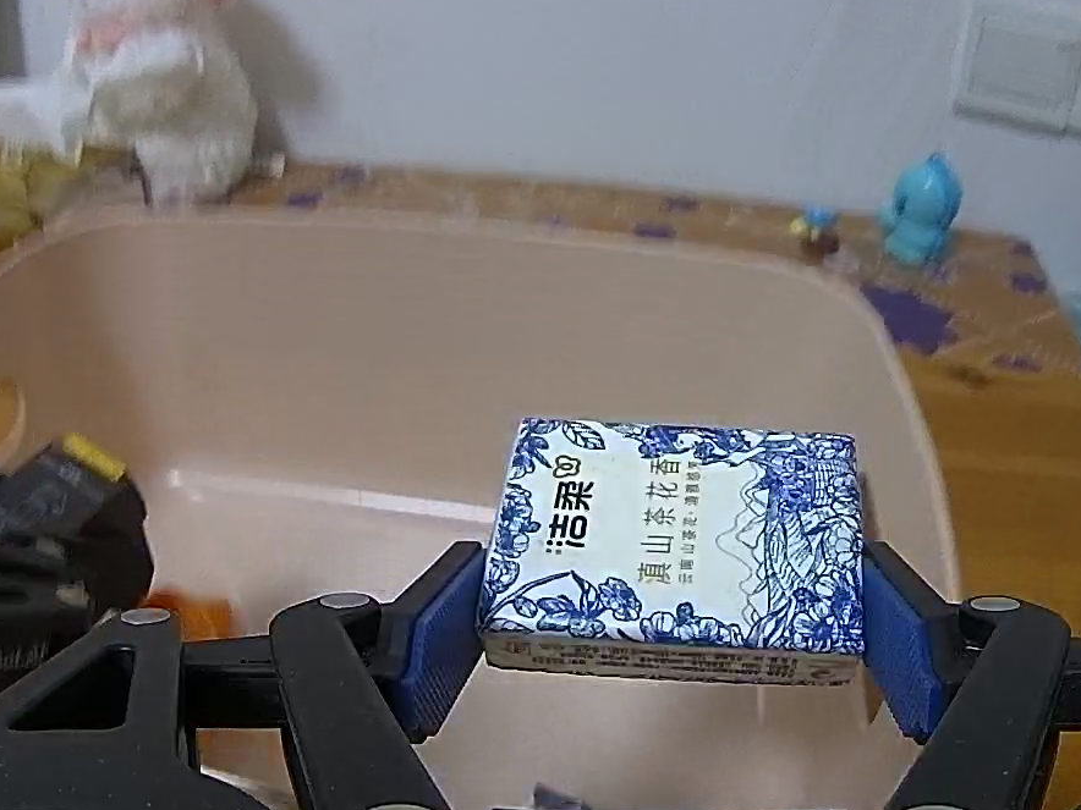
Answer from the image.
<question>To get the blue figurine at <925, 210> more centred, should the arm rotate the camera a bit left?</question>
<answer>No</answer>
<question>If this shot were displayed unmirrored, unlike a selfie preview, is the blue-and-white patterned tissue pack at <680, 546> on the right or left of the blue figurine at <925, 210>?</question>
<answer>Left</answer>
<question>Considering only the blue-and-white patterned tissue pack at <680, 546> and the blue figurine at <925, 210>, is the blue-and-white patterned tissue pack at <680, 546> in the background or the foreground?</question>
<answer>The foreground</answer>
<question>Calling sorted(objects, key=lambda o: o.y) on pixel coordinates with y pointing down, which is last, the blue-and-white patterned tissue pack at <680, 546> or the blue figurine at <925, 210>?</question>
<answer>The blue-and-white patterned tissue pack</answer>
